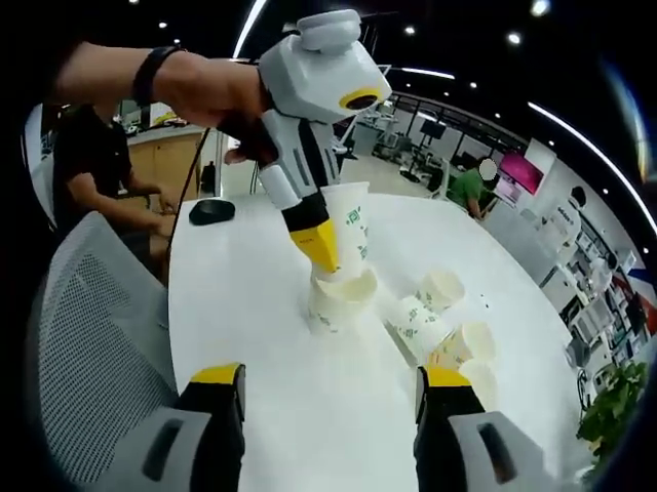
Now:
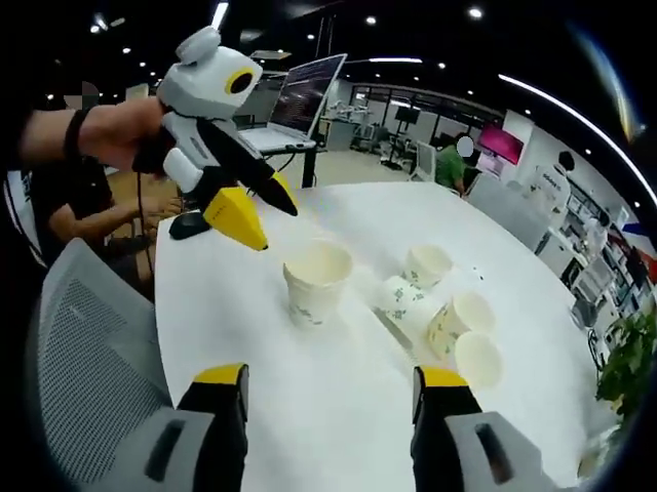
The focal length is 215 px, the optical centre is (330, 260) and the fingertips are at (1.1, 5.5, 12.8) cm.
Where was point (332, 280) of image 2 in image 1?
[358, 298]
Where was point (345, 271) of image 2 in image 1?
[371, 288]
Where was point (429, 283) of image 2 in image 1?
[441, 306]
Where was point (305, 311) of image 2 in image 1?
[325, 319]
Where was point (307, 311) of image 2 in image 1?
[327, 319]
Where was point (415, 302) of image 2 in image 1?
[426, 324]
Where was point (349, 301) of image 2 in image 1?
[365, 315]
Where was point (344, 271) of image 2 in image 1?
[370, 288]
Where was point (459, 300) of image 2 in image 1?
[467, 328]
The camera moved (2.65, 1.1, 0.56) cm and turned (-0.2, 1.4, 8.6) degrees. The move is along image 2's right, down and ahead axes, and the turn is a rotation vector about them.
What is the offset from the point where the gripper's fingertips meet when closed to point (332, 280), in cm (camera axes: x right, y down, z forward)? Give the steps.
In image 1: (358, 298)
Lens distortion: small
With the camera's turn undone = (358, 298) rotated by (0.2, -1.4, -8.6) degrees = (358, 293)
Parallax in x = 358 - 332 = 26 px
Pixels from centre = 358 - 330 = 28 px
Depth = (focal length * move right - pixels from centre * move ahead) / parallax = (215 * 2.65 - 28 * 0.56) / 26 = (569.75 - 15.68) / 26 = 554.07 / 26 = 21.3 cm
Right of the camera = (x - centre x) * depth / focal length = (332 - 330) * 21.3 / 215 = 0.2 cm
Down from the camera = (y - centre y) * depth / focal length = (280 - 260) * 21.3 / 215 = 2.0 cm
Offset = (right, down, depth) - fingertips = (0.2, 2.0, 21.3) - (1.1, 5.5, 12.8) = (-0.9, -3.5, 8.5) cm
Is that point where the fingertips would close? no
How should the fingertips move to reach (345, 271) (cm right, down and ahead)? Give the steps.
In image 1: (371, 288)
Lens distortion: small
With the camera's turn undone = (371, 288) rotated by (0.2, -1.4, -8.6) degrees = (369, 281)
Parallax in x = 369 - 345 = 24 px
Pixels from centre = 369 - 330 = 39 px
Depth = (focal length * move right - pixels from centre * move ahead) / parallax = (215 * 2.65 - 39 * 0.56) / 24 = (569.75 - 21.84) / 24 = 547.91 / 24 = 22.8 cm
Right of the camera = (x - centre x) * depth / focal length = (345 - 330) * 22.8 / 215 = 1.6 cm
Down from the camera = (y - centre y) * depth / focal length = (271 - 260) * 22.8 / 215 = 1.2 cm
Offset = (right, down, depth) - fingertips = (1.6, 1.2, 22.8) - (1.1, 5.5, 12.8) = (0.5, -4.3, 10.0) cm
Is that point where the fingertips would close? no
